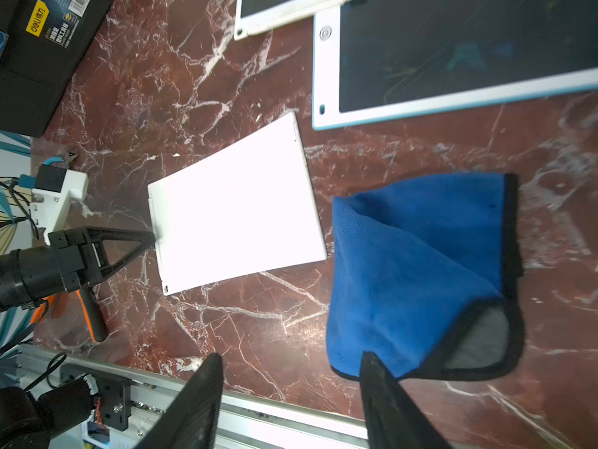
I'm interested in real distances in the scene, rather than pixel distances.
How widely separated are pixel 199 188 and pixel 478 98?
0.315 m

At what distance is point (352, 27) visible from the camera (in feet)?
0.827

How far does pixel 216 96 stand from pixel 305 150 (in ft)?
0.500

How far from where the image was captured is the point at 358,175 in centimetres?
25.4

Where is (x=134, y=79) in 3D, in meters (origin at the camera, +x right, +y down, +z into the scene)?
(-0.270, -0.221, 0.398)

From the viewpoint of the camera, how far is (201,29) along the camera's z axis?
13.39 inches

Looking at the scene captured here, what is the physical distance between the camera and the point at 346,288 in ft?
0.736

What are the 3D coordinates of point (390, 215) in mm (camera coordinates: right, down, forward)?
(81, -8, 228)

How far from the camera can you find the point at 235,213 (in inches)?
12.34

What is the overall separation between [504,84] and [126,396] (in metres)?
0.586

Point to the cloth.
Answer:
[415, 265]

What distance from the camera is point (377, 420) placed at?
0.269ft

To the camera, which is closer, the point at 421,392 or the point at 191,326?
the point at 421,392

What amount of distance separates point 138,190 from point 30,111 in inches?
12.82

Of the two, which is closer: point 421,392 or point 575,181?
point 575,181

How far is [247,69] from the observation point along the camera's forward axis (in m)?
0.309

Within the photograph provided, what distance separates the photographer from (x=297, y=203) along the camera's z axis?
280 millimetres

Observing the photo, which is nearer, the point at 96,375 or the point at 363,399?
the point at 363,399
